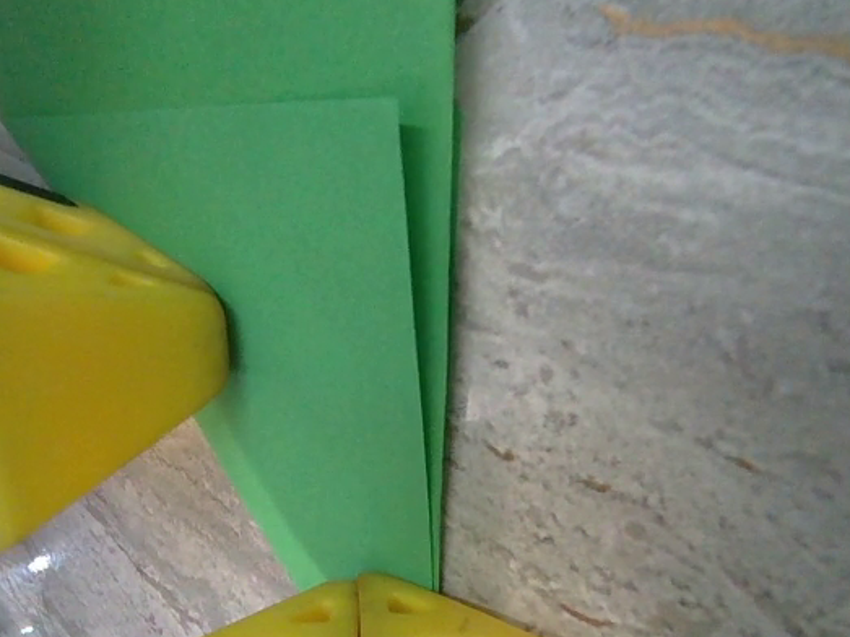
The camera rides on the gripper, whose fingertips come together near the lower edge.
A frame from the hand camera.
Should the jaws be shifted right to match up with the green paper located at [75, 44]? True or false?

false

by how far is the green paper located at [75, 44] above or below the gripper axis in the wrist cam image
Tell me briefly.

Target offset 0.076 m up.

What's the along-axis gap between the gripper tips and the green paper located at [75, 44]? Tell me briefly.

Approximately 0.044 m.

